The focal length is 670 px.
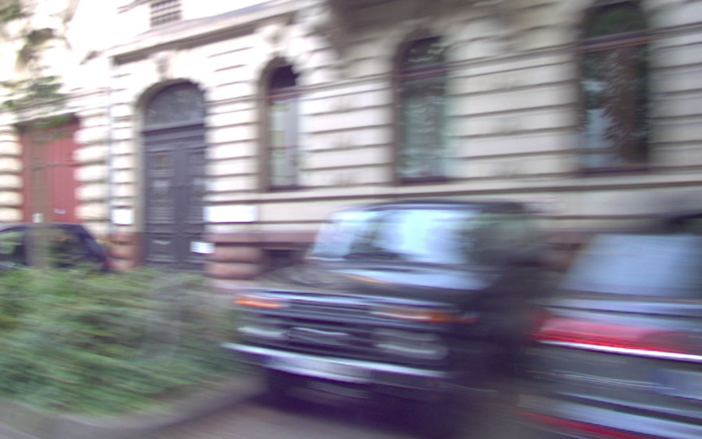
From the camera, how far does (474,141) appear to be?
32.0 ft

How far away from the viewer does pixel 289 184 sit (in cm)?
1165

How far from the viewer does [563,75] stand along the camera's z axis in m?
9.29

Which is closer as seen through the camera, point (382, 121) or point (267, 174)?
point (382, 121)

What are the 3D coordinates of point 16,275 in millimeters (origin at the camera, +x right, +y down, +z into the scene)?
(-4273, 687, 8073)

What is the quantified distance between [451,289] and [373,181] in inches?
238

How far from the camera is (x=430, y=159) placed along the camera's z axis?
36.0ft

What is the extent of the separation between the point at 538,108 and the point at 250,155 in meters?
4.79

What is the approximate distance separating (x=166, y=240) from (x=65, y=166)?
3.54m

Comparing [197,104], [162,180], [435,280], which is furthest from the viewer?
[197,104]

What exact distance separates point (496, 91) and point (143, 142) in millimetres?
7200

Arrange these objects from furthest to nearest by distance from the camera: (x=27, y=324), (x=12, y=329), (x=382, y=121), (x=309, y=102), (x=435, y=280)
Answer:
1. (x=309, y=102)
2. (x=382, y=121)
3. (x=12, y=329)
4. (x=27, y=324)
5. (x=435, y=280)

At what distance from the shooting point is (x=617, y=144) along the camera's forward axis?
9.23 metres

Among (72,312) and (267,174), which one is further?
(267,174)

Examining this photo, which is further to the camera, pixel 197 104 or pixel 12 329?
pixel 197 104

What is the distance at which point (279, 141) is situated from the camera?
12.0 metres

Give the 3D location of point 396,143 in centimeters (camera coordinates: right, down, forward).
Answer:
(69, -114, 1068)

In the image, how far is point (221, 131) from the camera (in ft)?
39.4

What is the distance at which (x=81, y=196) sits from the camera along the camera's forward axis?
13.6 meters

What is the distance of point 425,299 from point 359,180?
6.39m

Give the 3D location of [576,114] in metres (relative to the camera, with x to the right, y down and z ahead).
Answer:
(2.92, -1.35, 9.48)

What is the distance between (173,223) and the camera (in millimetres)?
12987

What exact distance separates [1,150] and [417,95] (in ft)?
33.6
